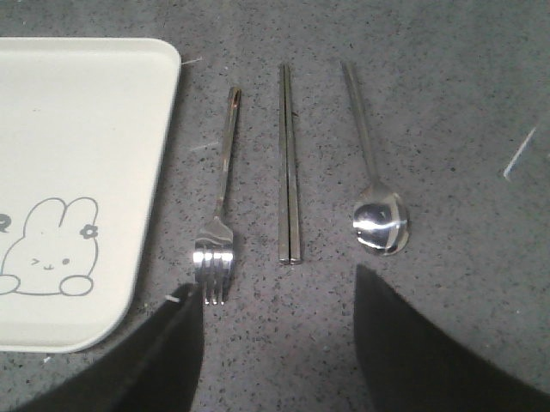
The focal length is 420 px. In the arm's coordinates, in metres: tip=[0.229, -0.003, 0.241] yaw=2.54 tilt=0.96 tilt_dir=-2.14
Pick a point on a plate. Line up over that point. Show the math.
Plate: at (87, 102)
Spot straight below the gripper: (295, 397)
Gap right in the picture ≈ -0.162 m
Gap up in the picture ≈ 0.221 m
Picture right, in the arm's axes = (cos(yaw), sin(yaw)) = (cos(2.54), sin(2.54)) = (-0.824, 0.566)
Picture up, in the arm's axes = (-sin(yaw), cos(yaw)) = (-0.566, -0.824)
Move = gap right × picture right + gap up × picture up = -0.162 × (-0.824, 0.566) + 0.221 × (-0.566, -0.824) = (0.008, -0.274) m
Target = tip + move = (0.229, -0.003) + (0.008, -0.274) = (0.237, -0.277) m
Length of the move = √(0.008² + (-0.274)²) = 0.274 m
Lined up before the move (within 0.02 m)? 0.274 ≥ 0.02, so no
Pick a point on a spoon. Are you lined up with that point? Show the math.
Spoon: at (381, 215)
Spot straight below the gripper: (295, 397)
Gap right in the picture ≈ 0.062 m
Gap up in the picture ≈ 0.111 m
Picture right, in the arm's axes = (cos(yaw), sin(yaw)) = (cos(2.54), sin(2.54)) = (-0.824, 0.566)
Picture up, in the arm's axes = (-sin(yaw), cos(yaw)) = (-0.566, -0.824)
Move = gap right × picture right + gap up × picture up = 0.062 × (-0.824, 0.566) + 0.111 × (-0.566, -0.824) = (-0.114, -0.056) m
Target = tip + move = (0.229, -0.003) + (-0.114, -0.056) = (0.115, -0.059) m
Length of the move = √((-0.114)² + (-0.056)²) = 0.127 m
Lined up (within 0.02 m)? 0.127 ≥ 0.02, so no
